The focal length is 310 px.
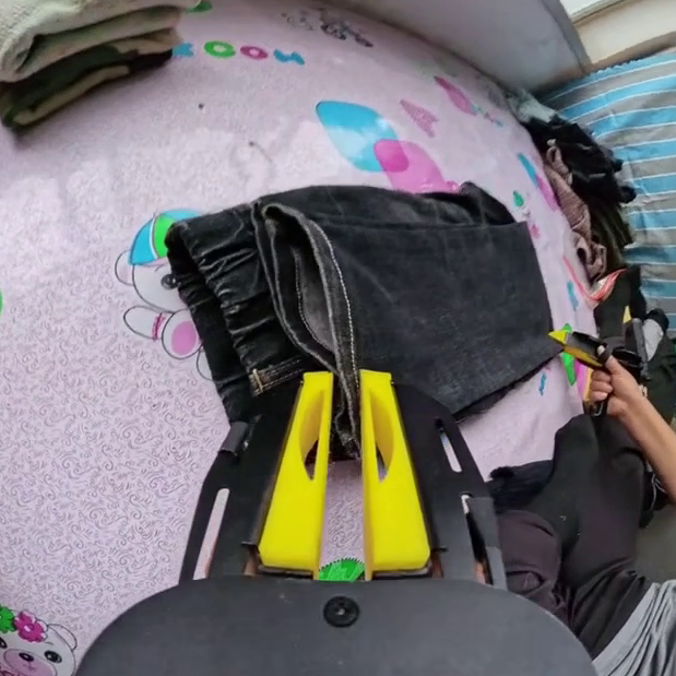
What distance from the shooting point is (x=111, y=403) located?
0.678 ft

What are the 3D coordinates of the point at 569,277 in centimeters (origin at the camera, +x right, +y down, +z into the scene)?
(75.6, -22.1, 83.7)

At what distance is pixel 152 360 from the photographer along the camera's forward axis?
23.2cm

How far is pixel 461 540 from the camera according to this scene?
0.058 metres

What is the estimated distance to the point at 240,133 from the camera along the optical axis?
0.327m

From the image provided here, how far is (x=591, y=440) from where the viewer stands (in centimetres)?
46.7

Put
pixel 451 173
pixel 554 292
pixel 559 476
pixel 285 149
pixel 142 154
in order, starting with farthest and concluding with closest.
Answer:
pixel 554 292 → pixel 451 173 → pixel 559 476 → pixel 285 149 → pixel 142 154

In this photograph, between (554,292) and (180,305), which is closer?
(180,305)

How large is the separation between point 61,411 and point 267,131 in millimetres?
386

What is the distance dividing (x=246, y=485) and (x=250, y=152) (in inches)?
14.83

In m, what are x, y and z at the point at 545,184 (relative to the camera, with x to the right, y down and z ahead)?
(0.807, -0.631, 0.974)

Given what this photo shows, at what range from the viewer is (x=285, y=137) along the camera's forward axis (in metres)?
0.362

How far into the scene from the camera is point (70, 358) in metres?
0.196

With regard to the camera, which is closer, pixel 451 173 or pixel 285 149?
pixel 285 149

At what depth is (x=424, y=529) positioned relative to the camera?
0.062 m

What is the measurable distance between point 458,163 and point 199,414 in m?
0.681

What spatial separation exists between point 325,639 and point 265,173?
39.5cm

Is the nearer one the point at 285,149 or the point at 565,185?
the point at 285,149

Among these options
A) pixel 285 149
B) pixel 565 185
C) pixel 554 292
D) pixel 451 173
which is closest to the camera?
pixel 285 149

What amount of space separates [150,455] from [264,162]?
1.107 feet

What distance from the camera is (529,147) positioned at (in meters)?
1.006

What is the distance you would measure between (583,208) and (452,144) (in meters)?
0.768

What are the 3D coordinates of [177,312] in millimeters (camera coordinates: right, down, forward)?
(-142, -25, 252)
